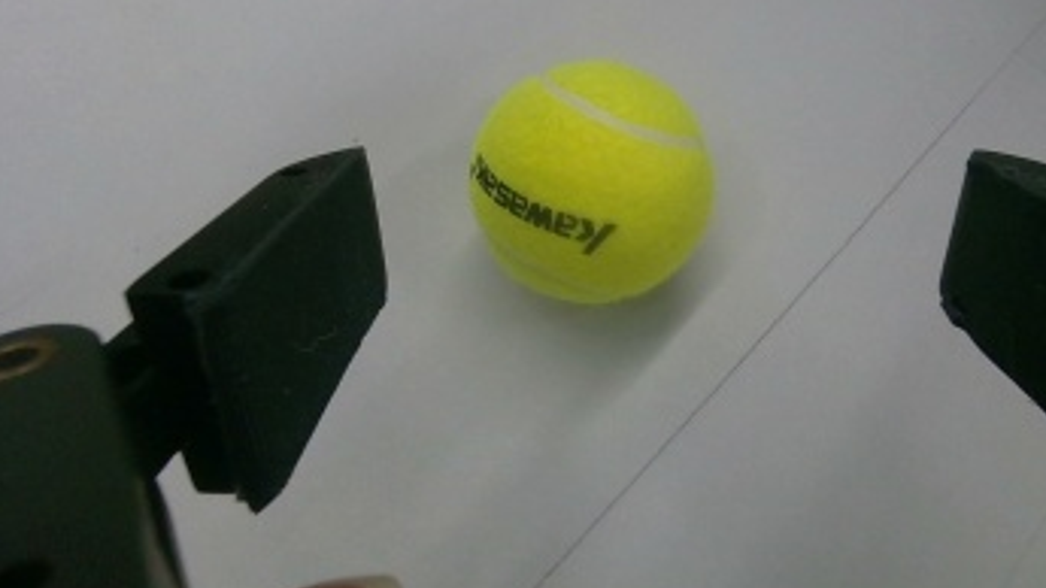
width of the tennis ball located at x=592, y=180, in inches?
2.4 in
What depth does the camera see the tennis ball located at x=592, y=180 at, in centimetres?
15.3 cm
